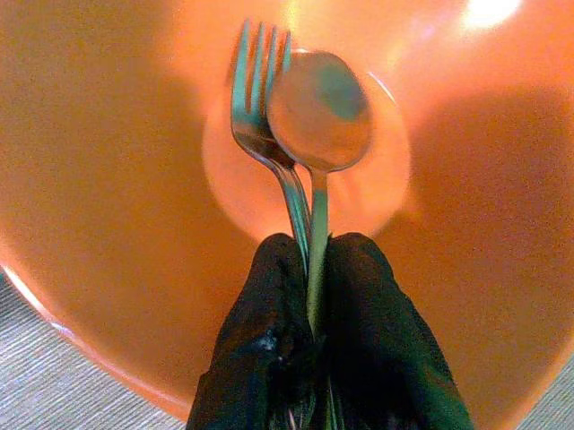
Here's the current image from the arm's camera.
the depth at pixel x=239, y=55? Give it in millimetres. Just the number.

125

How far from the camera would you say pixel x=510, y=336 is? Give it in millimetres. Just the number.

98

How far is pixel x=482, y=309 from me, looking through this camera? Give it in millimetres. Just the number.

107

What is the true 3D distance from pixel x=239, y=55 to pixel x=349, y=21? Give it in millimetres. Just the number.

43

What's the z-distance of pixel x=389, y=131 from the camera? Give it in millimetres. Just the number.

144

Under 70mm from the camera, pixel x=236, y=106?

nope

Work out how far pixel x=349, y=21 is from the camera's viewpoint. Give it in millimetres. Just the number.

133

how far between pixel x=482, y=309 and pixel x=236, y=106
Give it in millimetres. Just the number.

101

